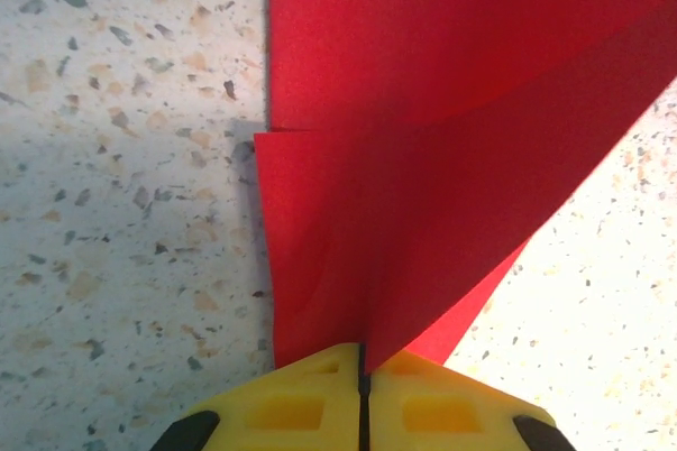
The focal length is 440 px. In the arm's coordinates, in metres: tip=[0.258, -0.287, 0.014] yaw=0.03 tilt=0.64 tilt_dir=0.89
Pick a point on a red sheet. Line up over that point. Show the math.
Red sheet: at (463, 74)
Where the gripper would land: (357, 360)
Error right in the image ≈ 0.023 m
Error up in the image ≈ 0.064 m
Image right, in the arm's axes = (cos(yaw), sin(yaw)) = (cos(0.03), sin(0.03)) = (1.000, 0.030)
Image up, in the arm's axes = (-sin(yaw), cos(yaw)) = (-0.030, 1.000)
Move = error right · image right + error up · image up = 0.023 · (1.000, 0.030) + 0.064 · (-0.030, 1.000) = (0.021, 0.065) m
New position = tip + move = (0.258, -0.287) + (0.021, 0.065) = (0.279, -0.222) m
Distance to move = √(0.021² + 0.065²) = 0.068 m
Lined up already (within 0.02 m)? 0.068 ≥ 0.02, so no
